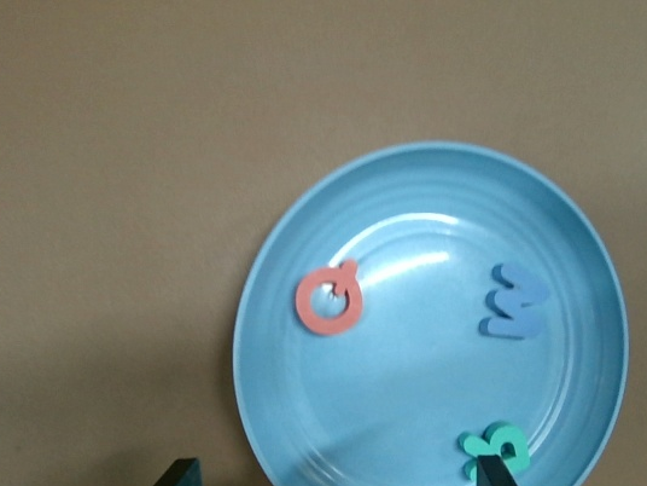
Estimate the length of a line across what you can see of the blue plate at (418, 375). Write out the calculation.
Physical size ≈ 19.4 cm
Edges: (253, 454), (604, 247)
Size in pixels = √((604 - 253)² + (454 - 247)²) = 407 px
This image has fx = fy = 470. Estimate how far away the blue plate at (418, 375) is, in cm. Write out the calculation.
Depth = focal length × physical size / size in pixels = 470 × 19.4 / 407 = 22.4 cm
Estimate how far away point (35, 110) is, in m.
0.204
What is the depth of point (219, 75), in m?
0.222
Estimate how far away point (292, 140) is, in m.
0.229
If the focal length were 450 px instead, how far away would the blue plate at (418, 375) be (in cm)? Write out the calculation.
Depth = focal length × physical size / size in pixels = 450 × 19.4 / 407 = 21.4 cm
